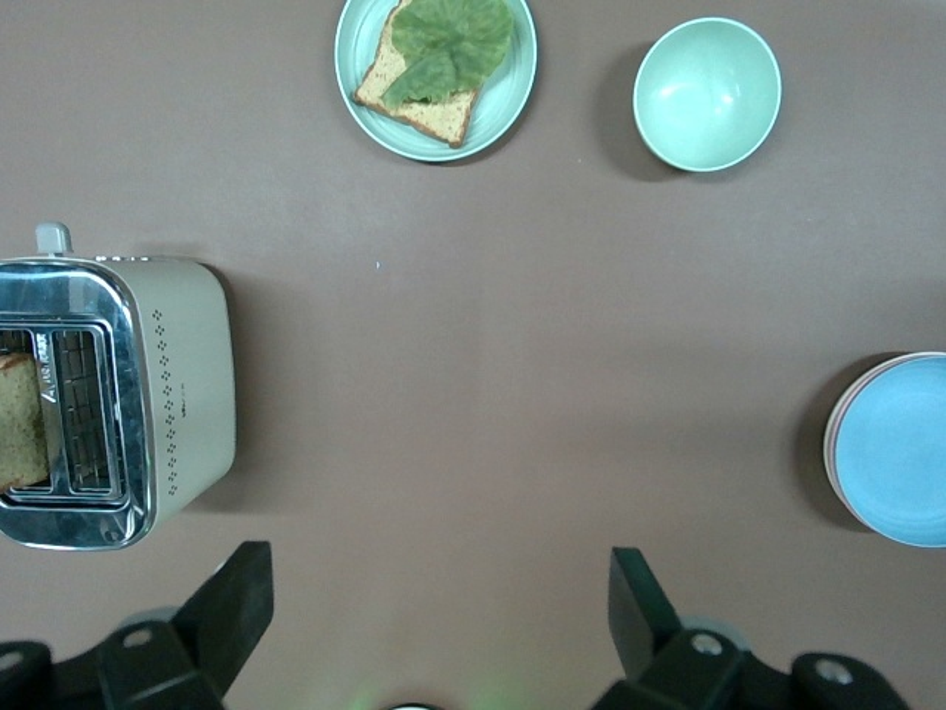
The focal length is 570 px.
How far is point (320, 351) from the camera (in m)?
0.630
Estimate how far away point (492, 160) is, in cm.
59.0
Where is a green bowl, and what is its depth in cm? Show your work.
Location: (707, 88)
Edges: (633, 94), (779, 94)
Apparent size = 779 - 633 = 146 px
True size: about 13.4 cm
Distance from the camera = focal length * true size / apparent size = 570 * 13.4 / 146 = 52.3 cm
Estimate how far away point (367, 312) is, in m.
0.620
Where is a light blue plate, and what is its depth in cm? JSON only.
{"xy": [884, 443], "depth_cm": 60.3}
